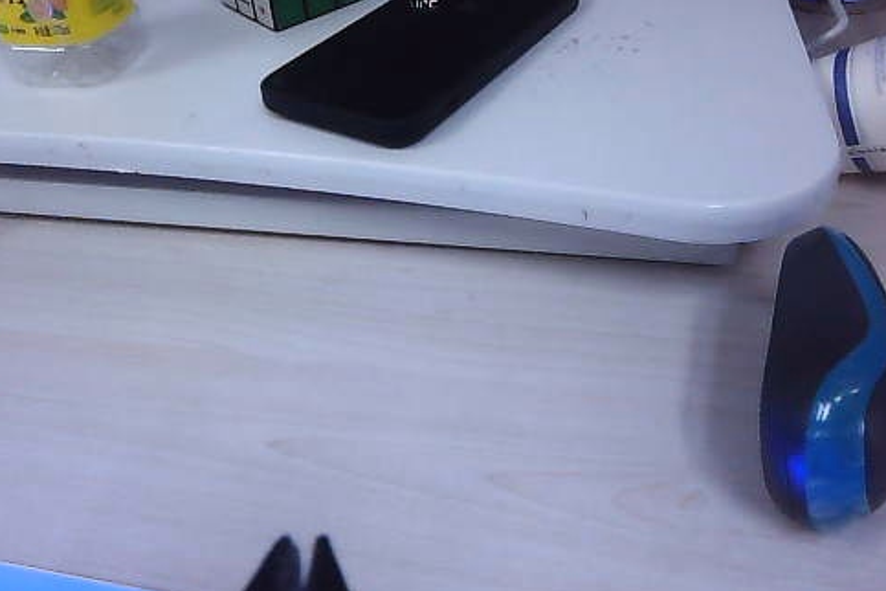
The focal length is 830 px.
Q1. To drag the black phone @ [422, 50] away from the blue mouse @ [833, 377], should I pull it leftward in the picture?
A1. yes

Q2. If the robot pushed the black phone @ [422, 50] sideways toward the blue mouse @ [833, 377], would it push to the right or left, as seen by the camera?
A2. right

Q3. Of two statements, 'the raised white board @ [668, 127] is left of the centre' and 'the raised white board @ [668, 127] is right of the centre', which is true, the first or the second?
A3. the second

